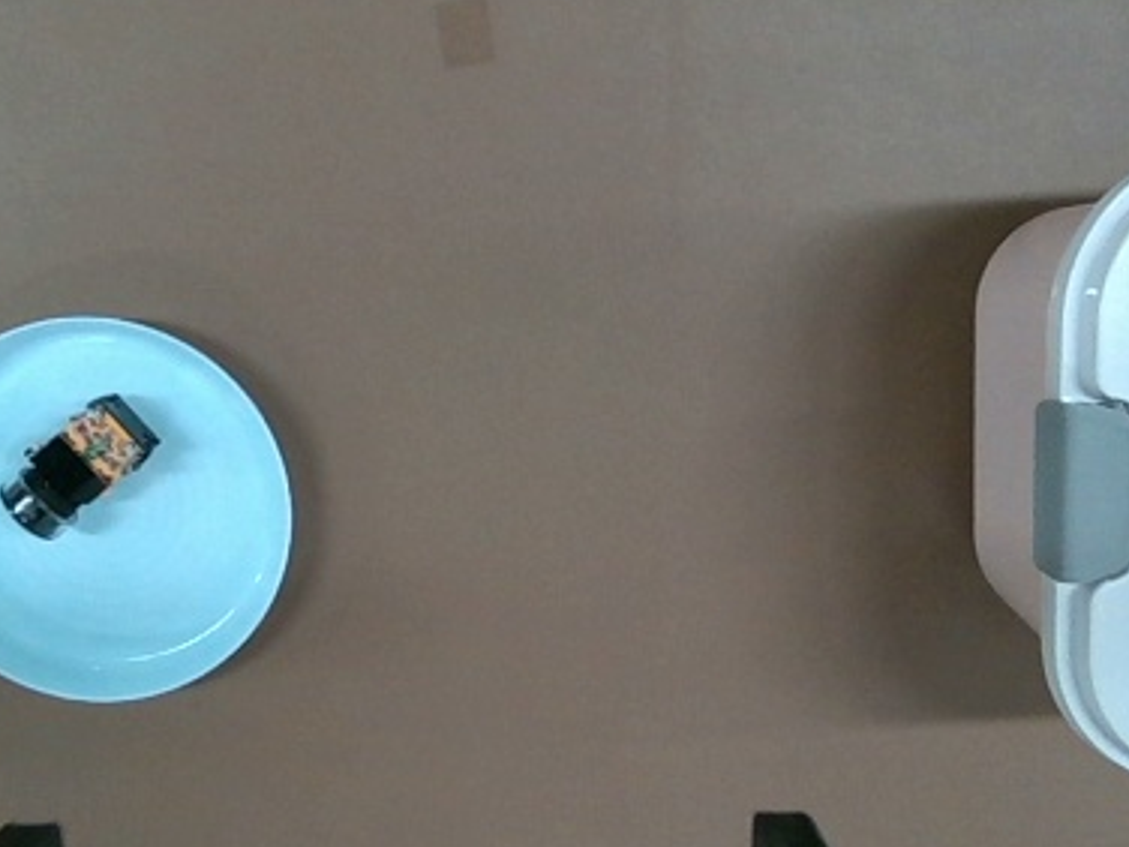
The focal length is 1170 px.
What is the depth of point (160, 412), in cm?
55.0
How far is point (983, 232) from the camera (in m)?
0.543
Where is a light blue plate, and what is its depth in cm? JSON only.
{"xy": [124, 608], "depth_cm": 56.5}
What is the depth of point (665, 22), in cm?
52.8
